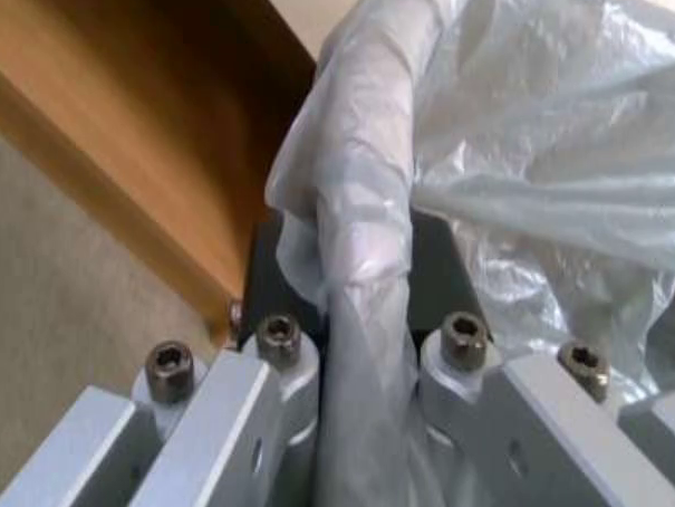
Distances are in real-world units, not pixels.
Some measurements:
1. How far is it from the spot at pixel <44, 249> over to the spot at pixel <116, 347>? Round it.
Estimated: 0.09 m.
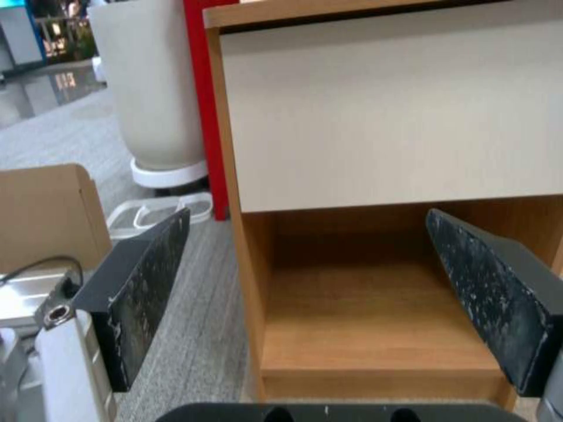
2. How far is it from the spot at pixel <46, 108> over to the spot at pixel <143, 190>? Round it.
Estimated: 2.48 m.
